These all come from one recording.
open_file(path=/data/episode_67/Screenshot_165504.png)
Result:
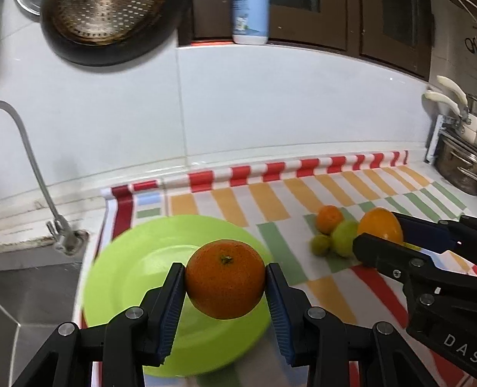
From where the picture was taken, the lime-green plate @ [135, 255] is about 27 centimetres away.
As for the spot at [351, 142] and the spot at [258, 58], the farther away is the spot at [351, 142].
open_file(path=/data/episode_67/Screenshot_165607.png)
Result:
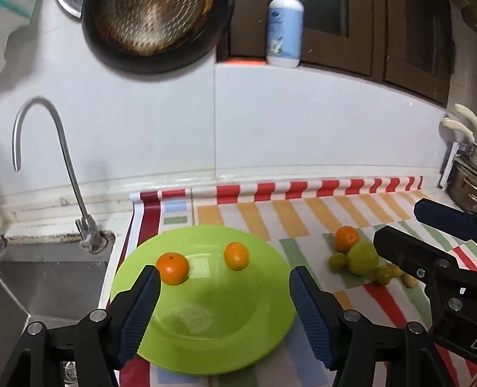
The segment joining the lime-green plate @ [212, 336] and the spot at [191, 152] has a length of 30 centimetres.
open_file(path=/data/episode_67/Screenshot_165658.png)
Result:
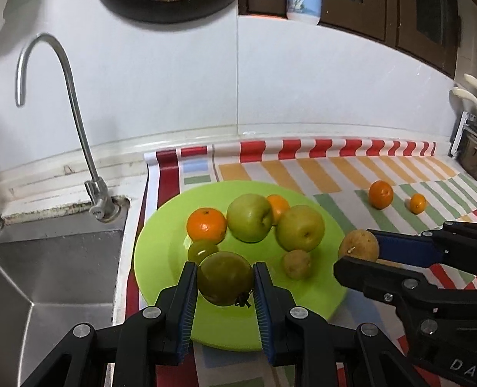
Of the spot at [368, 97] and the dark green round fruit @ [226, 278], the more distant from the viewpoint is the spot at [368, 97].
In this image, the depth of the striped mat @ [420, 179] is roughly 40 centimetres.
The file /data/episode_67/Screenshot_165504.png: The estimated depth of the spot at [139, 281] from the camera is 25 centimetres.
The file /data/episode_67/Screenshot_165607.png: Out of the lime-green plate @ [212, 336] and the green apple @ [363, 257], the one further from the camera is the green apple.
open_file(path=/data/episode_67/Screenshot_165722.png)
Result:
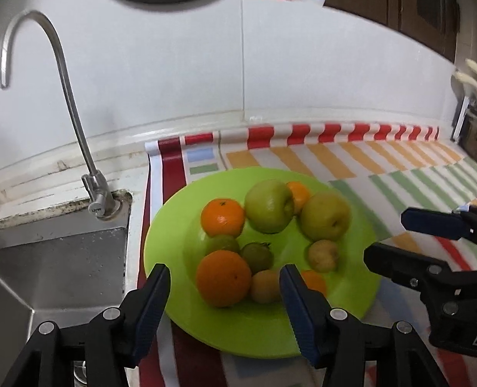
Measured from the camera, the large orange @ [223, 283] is 15 centimetres away.
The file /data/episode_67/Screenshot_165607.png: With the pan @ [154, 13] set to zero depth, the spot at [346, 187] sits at 24 centimetres.
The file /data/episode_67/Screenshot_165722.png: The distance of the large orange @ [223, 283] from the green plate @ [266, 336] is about 5 centimetres.
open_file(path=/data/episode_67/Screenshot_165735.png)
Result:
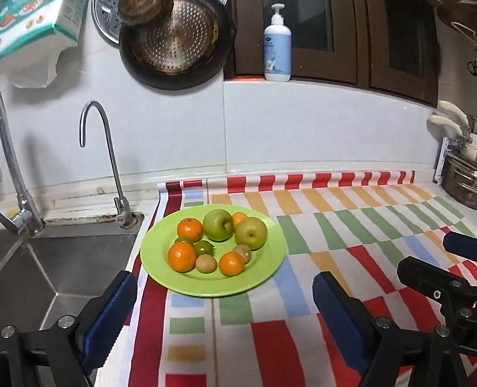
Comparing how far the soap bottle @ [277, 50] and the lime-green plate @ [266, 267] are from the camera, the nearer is the lime-green plate.
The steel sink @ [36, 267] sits 41 centimetres from the camera.
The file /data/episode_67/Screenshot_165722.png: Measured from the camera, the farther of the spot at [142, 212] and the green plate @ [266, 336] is the spot at [142, 212].
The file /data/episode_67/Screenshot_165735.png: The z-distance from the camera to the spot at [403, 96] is 57 centimetres.
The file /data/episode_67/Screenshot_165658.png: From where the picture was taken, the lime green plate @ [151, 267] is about 20 centimetres away.
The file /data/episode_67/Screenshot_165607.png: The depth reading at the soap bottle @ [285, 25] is 32 centimetres.
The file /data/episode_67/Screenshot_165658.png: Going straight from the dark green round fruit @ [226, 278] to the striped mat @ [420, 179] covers 50 centimetres.
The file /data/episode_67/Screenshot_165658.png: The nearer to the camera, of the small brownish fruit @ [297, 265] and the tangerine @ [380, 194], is the small brownish fruit.
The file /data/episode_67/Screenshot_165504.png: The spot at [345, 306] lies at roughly 23 centimetres from the camera.
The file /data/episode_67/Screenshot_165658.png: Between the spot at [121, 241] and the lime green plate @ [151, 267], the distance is 10 centimetres.
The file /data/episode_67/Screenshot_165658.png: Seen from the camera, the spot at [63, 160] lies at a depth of 33 centimetres.
